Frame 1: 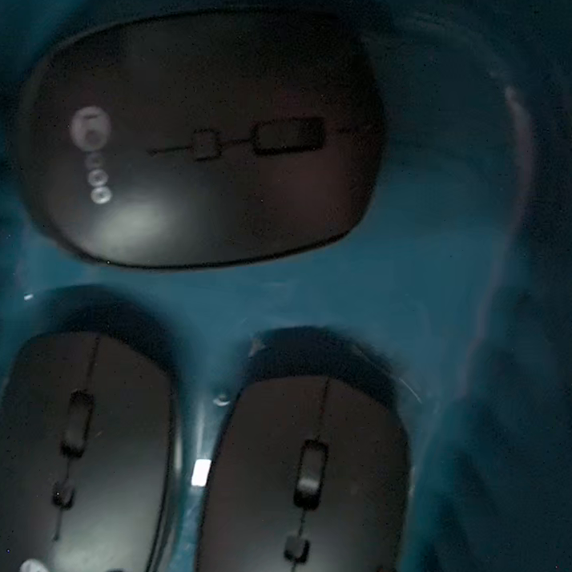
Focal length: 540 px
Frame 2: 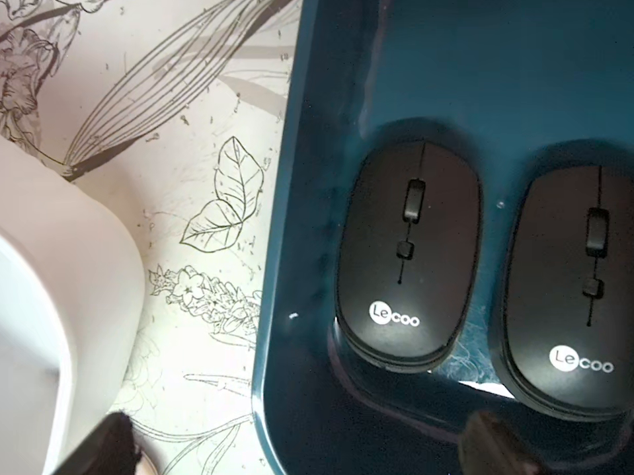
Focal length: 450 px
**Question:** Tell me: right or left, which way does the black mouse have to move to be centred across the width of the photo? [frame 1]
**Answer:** right

